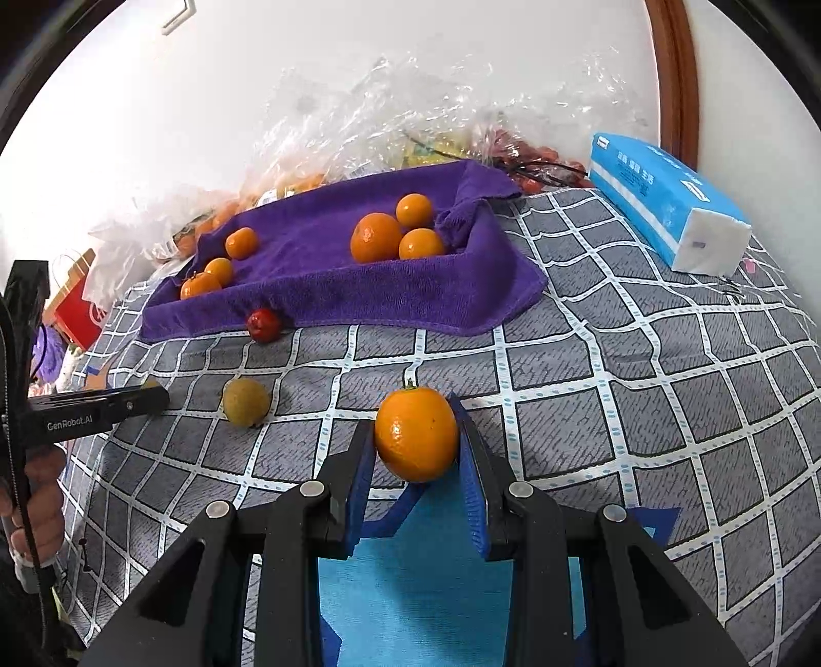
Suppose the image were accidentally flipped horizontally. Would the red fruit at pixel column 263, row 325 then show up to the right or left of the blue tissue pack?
right
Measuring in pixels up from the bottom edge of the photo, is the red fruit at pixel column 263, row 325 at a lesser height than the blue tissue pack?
yes
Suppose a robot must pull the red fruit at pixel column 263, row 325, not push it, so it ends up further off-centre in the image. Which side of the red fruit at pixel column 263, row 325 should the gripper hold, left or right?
left
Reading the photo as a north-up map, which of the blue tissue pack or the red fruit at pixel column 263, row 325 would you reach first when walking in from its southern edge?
the red fruit
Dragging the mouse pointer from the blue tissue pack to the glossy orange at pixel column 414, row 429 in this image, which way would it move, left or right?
left
